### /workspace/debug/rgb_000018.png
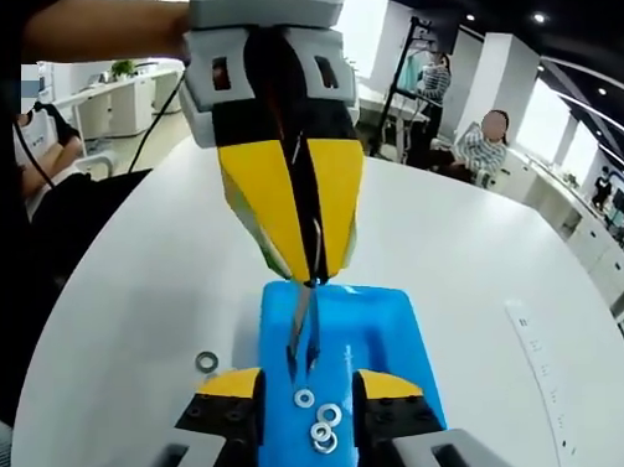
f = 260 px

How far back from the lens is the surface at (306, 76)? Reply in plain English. It's 9.9 centimetres away.
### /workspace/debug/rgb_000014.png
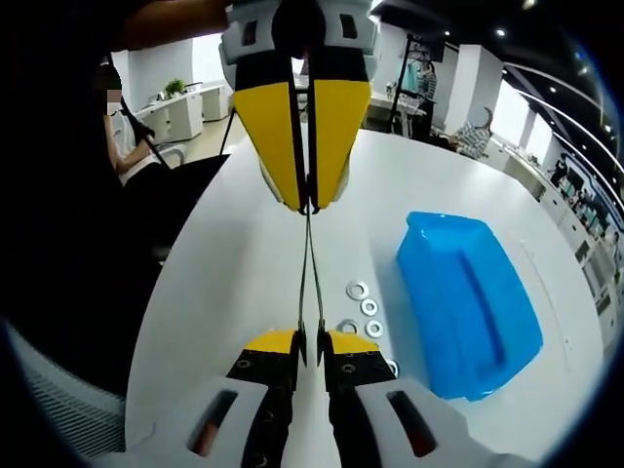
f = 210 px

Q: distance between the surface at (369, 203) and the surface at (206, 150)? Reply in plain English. Just about 255.7 centimetres.
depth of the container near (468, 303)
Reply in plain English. Its depth is about 16.4 centimetres.
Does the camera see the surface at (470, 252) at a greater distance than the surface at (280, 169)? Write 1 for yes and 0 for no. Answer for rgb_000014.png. 1
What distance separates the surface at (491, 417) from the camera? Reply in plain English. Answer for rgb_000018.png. Approximately 16.5 centimetres.
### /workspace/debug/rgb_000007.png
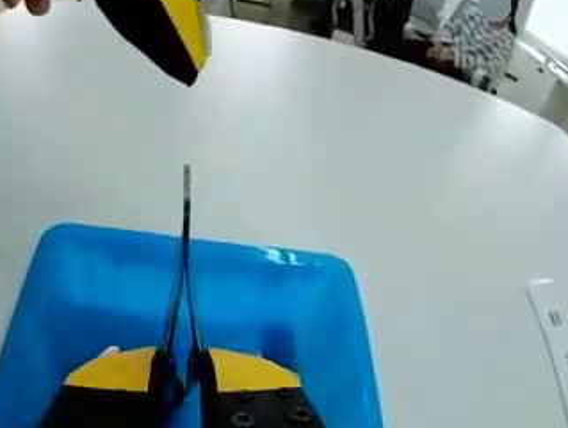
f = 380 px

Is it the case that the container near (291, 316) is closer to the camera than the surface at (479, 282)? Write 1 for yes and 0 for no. 1
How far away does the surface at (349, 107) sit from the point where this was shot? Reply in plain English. Approximately 38.8 centimetres.
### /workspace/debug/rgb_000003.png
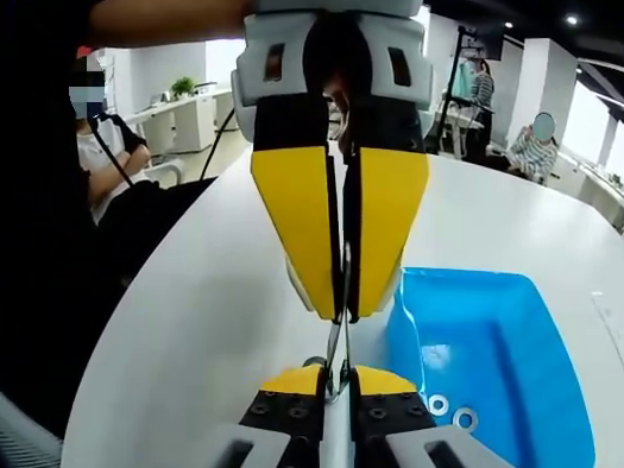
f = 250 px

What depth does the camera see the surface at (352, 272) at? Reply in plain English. 6.7 centimetres from the camera.
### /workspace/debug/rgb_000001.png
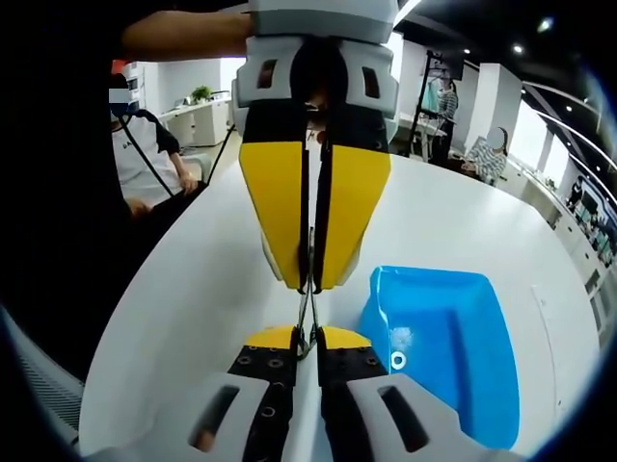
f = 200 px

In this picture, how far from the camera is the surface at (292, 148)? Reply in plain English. It's about 6.1 centimetres away.
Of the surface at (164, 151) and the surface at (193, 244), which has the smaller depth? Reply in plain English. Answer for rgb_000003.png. The surface at (193, 244) sits closer.
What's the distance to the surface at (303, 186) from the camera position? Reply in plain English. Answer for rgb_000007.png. The camera is 26.9 centimetres from the surface at (303, 186).
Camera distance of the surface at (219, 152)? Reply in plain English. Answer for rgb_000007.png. About 26.8 centimetres.
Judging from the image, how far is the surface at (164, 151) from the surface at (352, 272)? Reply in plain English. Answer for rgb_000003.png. It's about 379.8 centimetres.
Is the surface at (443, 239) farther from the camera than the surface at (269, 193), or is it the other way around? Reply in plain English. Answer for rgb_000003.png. The surface at (443, 239) is the farther one.
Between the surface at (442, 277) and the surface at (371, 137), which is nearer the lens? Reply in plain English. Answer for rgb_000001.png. The nearer one is the surface at (371, 137).
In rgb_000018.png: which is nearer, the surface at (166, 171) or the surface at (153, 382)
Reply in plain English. the surface at (153, 382)
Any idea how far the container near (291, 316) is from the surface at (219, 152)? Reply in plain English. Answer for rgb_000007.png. ~14.3 centimetres
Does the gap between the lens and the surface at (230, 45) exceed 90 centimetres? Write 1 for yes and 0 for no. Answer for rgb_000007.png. 0
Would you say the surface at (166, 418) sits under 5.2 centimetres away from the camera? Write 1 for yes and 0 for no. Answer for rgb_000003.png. 0
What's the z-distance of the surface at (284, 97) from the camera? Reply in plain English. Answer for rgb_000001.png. I'd say 6.5 centimetres.
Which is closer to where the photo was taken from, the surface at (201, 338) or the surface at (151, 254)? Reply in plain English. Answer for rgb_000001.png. The nearer one is the surface at (201, 338).
